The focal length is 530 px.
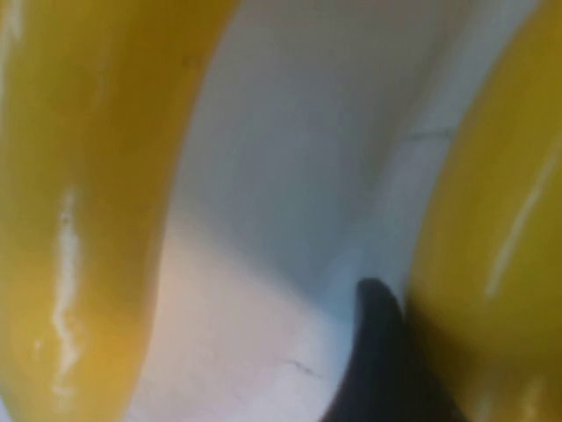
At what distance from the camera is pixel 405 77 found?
0.358 feet

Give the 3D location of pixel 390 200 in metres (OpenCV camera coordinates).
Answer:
(0.026, -0.004, 0.118)

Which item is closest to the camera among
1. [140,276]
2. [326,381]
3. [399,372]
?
[399,372]

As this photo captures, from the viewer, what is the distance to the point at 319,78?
11.1 cm

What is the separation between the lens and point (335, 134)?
114 millimetres

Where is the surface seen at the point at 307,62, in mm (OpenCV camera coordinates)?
(7, -32, 110)

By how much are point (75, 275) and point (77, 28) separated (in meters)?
0.041

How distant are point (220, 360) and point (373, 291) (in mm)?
49

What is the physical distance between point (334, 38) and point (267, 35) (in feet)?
0.045

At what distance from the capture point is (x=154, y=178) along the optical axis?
0.306 ft

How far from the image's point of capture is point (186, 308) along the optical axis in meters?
0.132

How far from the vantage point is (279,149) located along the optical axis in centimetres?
11.7

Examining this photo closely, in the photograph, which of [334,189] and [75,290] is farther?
[334,189]

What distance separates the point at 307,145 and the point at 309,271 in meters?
0.030

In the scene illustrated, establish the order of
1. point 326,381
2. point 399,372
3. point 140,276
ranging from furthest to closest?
point 326,381, point 140,276, point 399,372

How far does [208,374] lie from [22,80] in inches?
3.41

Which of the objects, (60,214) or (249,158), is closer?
(60,214)

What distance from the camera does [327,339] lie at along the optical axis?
0.131 m

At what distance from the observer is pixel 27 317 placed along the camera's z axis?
0.095 m

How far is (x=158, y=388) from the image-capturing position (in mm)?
141

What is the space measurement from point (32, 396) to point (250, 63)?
0.258ft

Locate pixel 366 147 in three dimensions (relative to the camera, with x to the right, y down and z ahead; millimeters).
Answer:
(20, -15, 114)

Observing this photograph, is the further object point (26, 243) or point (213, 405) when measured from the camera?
point (213, 405)
